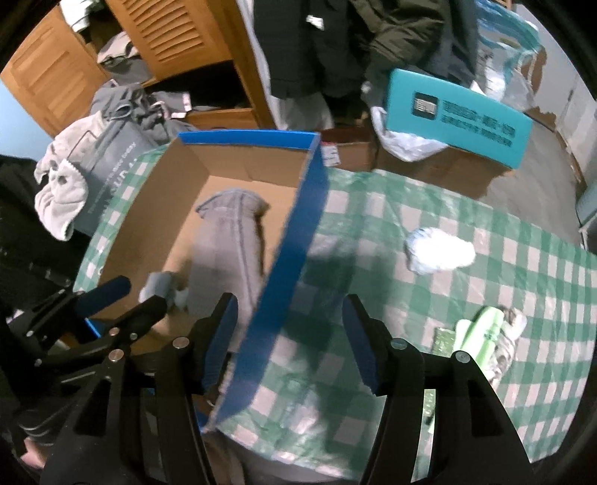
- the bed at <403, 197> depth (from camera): not visible
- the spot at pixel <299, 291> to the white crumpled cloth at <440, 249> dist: 17.5 centimeters
